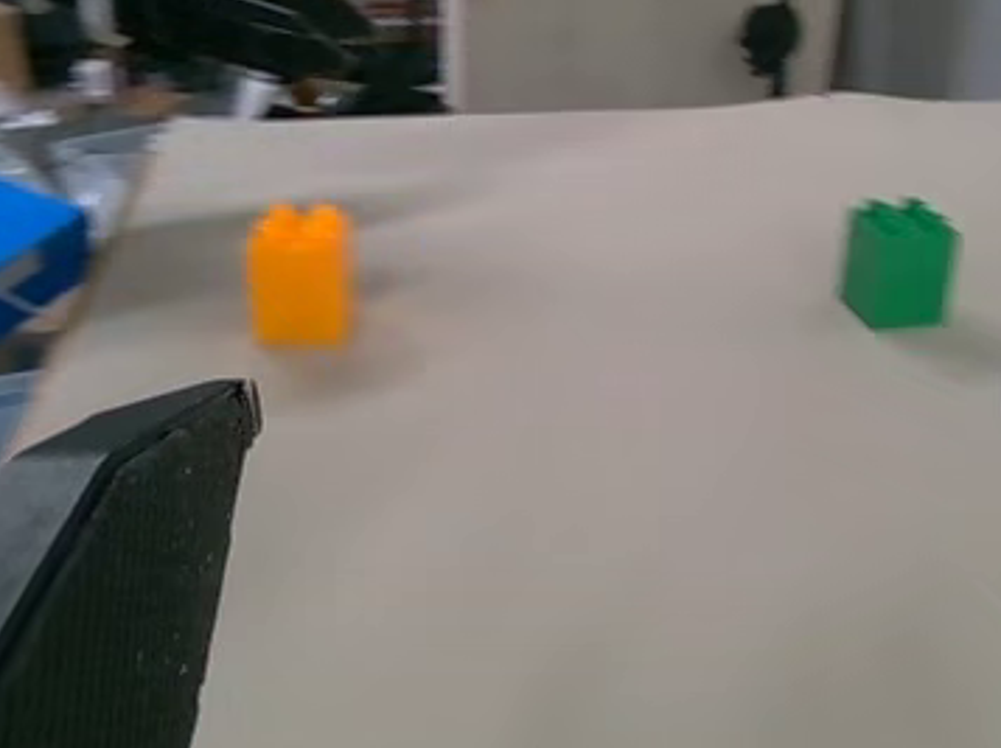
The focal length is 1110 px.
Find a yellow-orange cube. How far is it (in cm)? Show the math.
Position in the image: (304, 273)
Opposite edges: (302, 205), (302, 351)
Size in pixels = 351 − 205 = 146 px
Physical size ≈ 5.1 cm
Depth = focal length × physical size ÷ size in pixels = 1110 × 5.1 ÷ 146 = 38.8 cm
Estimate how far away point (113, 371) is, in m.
0.377
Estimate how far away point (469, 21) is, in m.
1.204
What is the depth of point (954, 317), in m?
0.433
